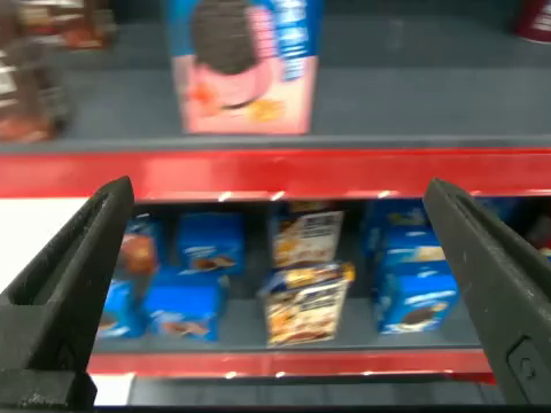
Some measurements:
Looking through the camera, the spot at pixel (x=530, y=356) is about 8.0 cm away.
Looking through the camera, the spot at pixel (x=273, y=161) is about 29.8 cm away.
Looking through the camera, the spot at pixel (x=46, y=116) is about 27.3 cm away.
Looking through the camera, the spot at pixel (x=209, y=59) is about 26.9 cm away.
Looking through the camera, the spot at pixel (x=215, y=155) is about 29.1 cm away.
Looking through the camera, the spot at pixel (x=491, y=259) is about 9.3 cm away.
